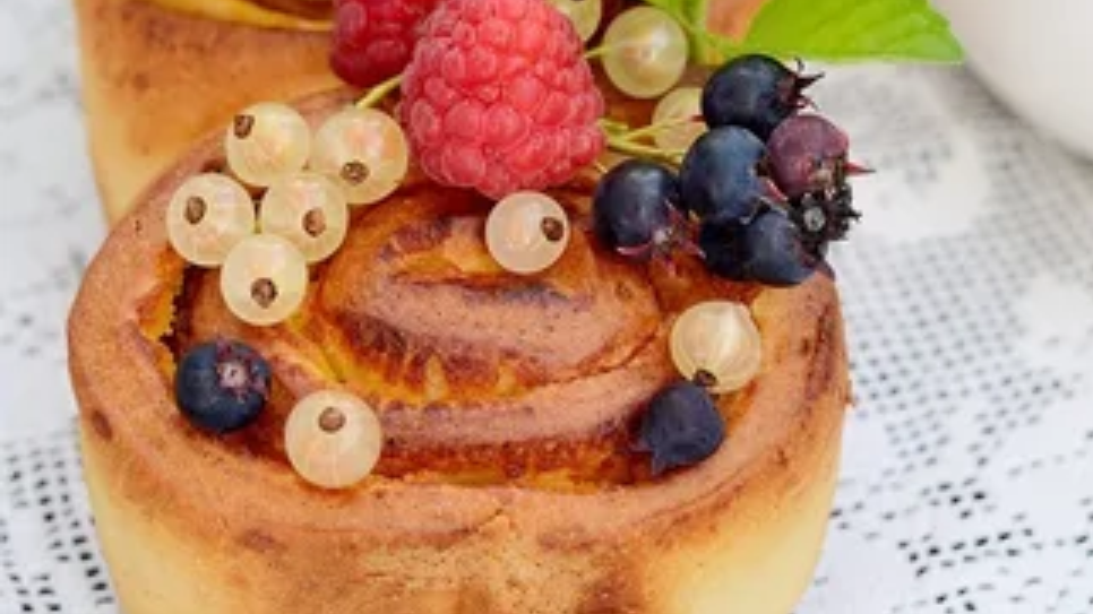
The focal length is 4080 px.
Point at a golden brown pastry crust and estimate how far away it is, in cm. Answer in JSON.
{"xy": [459, 473], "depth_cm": 44.0}
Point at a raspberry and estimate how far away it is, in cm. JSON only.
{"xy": [500, 93], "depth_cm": 44.5}
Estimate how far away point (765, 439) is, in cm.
44.6
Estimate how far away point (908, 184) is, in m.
0.530
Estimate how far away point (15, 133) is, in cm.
53.3
